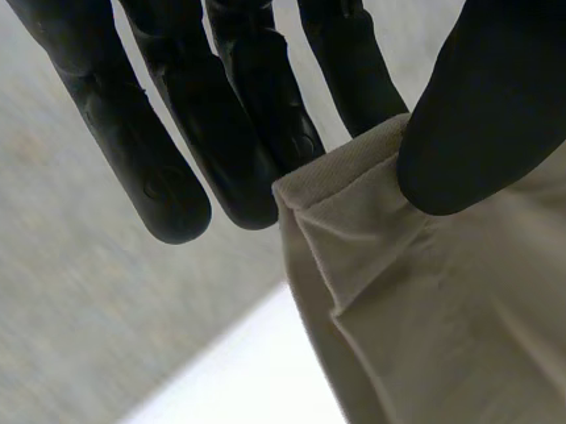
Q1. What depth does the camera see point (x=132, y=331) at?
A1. Looks like 0.81 m.

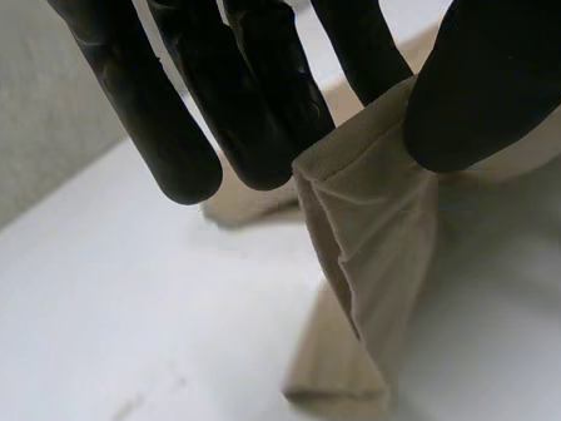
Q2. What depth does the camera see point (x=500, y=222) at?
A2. Looks like 0.34 m.

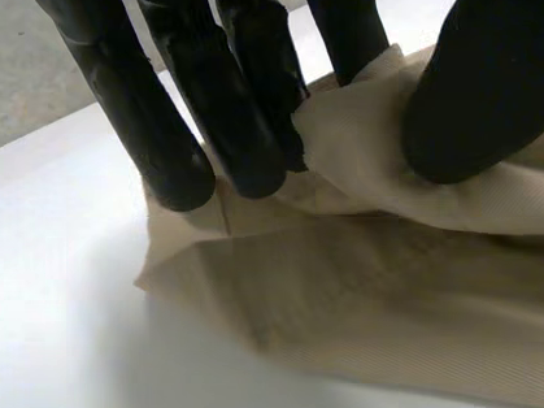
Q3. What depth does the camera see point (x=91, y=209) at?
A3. Looks like 0.30 m.

